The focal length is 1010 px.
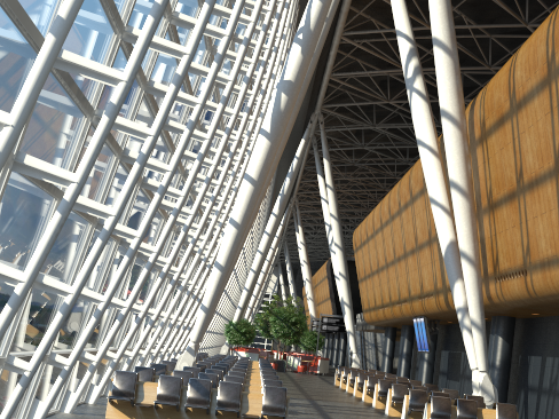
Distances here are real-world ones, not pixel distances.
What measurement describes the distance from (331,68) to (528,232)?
2797cm

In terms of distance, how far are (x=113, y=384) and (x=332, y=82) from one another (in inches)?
1736

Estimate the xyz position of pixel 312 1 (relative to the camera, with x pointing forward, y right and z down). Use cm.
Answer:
(2475, 73, -481)

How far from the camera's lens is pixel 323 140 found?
5720 cm

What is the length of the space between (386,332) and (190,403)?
3609 cm

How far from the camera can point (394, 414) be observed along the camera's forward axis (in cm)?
2679

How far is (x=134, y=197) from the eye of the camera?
60.2 ft

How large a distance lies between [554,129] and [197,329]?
10.4 metres

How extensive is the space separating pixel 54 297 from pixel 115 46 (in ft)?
12.6

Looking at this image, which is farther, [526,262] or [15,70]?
[526,262]

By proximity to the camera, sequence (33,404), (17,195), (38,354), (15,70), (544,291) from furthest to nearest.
(544,291)
(33,404)
(38,354)
(17,195)
(15,70)

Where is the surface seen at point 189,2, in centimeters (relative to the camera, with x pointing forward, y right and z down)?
(1757, -153, -344)

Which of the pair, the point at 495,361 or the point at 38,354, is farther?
the point at 495,361

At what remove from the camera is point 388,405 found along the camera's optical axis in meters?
26.9

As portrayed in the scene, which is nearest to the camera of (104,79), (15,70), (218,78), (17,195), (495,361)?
(15,70)

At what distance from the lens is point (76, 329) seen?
1724cm

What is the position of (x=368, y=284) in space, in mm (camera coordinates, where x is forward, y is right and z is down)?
(50484, 4388, 3741)

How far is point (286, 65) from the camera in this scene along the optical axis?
24866 mm

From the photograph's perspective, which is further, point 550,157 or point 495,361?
point 495,361

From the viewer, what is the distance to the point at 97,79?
10.3m

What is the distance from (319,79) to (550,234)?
31229 millimetres

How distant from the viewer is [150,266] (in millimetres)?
18136

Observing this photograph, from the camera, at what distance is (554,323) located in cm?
2602
